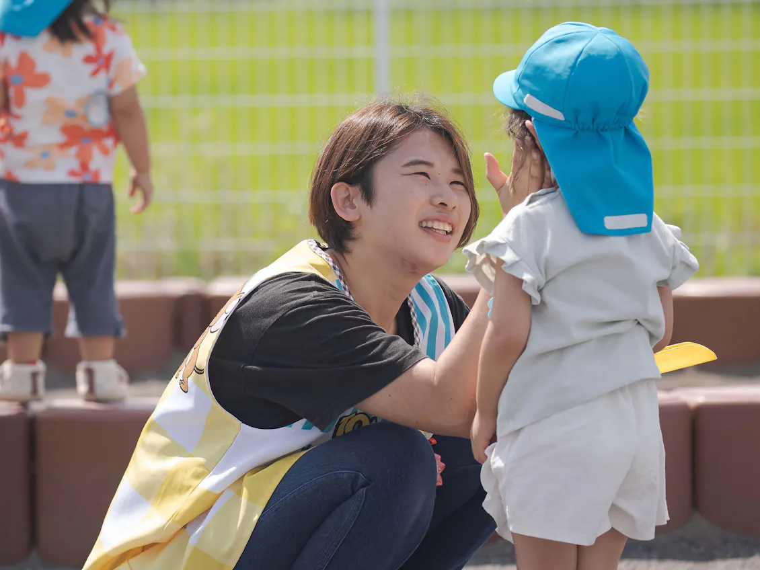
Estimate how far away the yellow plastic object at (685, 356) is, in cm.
625.3
